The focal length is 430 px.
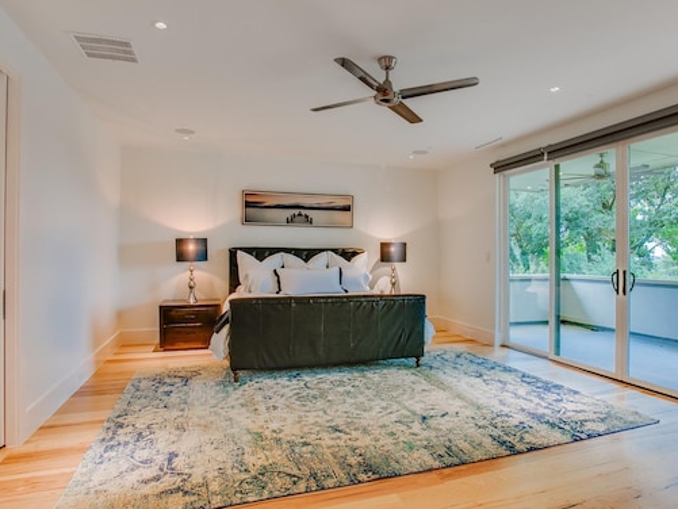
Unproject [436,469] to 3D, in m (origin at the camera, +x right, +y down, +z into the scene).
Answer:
(0.54, 1.17, 2.29)

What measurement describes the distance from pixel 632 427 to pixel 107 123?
5.53 m

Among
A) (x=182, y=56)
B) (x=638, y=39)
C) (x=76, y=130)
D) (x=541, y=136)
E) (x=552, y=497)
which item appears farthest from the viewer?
(x=541, y=136)

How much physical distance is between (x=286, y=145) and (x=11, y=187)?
323cm

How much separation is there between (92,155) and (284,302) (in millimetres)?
2453

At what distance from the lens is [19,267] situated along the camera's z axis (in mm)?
2825

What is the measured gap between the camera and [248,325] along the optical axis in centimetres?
392

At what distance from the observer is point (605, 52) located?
2.79 meters

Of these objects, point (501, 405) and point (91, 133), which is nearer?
point (501, 405)

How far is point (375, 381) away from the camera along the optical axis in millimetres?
3918

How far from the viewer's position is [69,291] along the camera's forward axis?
3748 mm

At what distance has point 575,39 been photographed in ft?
8.68

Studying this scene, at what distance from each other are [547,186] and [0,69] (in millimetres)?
4885

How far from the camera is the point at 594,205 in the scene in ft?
13.5

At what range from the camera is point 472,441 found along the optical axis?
259 centimetres

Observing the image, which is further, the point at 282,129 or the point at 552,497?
the point at 282,129

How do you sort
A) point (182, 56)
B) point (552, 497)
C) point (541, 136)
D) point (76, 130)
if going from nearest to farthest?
point (552, 497) < point (182, 56) < point (76, 130) < point (541, 136)

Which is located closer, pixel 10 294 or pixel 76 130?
pixel 10 294

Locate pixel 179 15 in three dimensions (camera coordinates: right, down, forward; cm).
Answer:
(-92, -139, 256)

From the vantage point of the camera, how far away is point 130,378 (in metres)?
4.18

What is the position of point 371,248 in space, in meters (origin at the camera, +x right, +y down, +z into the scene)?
(0.52, -0.09, 6.57)

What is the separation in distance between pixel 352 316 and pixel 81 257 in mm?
2554

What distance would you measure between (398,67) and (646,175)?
2.45 meters
